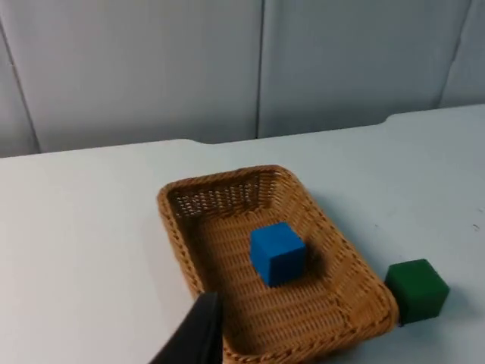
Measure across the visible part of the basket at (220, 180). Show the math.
Actual size ≈ 19.4 cm
Edge pixels: (191, 292), (341, 232)
Size in pixels = √((341 - 191)² + (292 - 232)²) = 162 px
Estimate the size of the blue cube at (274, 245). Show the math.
Actual size ≈ 7.2 cm
Edge pixels: (266, 226), (290, 280)
Size in pixels = √((290 - 266)² + (280 - 226)²) = 59 px
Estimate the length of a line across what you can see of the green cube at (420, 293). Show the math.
Actual size ≈ 6.9 cm
Edge pixels: (409, 262), (429, 318)
Size in pixels = √((429 - 409)² + (318 - 262)²) = 59 px
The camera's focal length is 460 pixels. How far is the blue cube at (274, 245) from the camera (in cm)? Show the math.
Distance = focal length × actual size / size in pixels = 460 × 7.2 / 59 = 56.1 cm
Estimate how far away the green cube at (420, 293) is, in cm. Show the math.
Distance = focal length × actual size / size in pixels = 460 × 6.9 / 59 = 53.8 cm
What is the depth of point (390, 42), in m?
0.875
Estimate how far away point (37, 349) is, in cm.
50.2
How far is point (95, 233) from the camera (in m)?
0.646
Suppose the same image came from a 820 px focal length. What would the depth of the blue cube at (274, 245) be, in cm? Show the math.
Distance = focal length × actual size / size in pixels = 820 × 7.2 / 59 = 100.1 cm
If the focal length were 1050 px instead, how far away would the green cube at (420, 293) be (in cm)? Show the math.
Distance = focal length × actual size / size in pixels = 1050 × 6.9 / 59 = 122.8 cm
